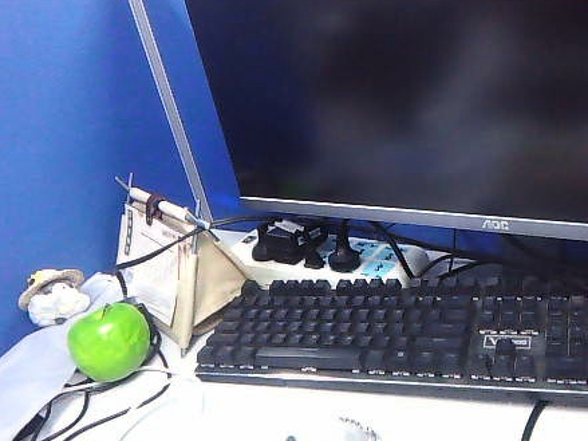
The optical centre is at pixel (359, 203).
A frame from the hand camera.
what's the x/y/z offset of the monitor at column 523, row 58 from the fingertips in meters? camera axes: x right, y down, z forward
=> (0.133, -0.148, 0.370)
